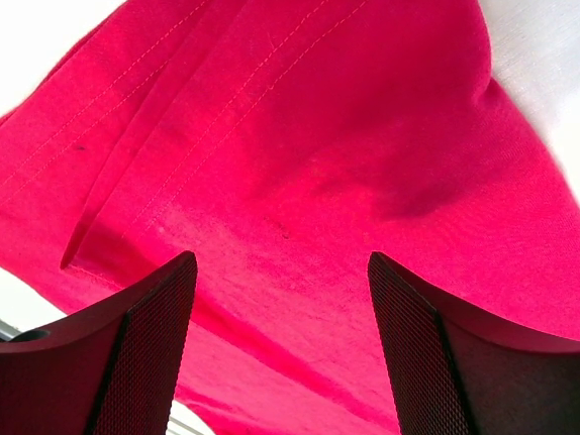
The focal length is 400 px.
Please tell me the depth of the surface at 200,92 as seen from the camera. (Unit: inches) 5.2 in
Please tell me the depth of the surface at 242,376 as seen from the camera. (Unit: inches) 10.0 in
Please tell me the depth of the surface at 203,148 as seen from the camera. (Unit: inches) 5.8 in
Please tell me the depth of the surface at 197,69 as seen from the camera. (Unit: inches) 5.1 in
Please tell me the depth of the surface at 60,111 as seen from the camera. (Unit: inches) 5.8 in
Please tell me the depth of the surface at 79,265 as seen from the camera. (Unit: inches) 6.6 in
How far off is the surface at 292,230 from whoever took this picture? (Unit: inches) 6.6 in
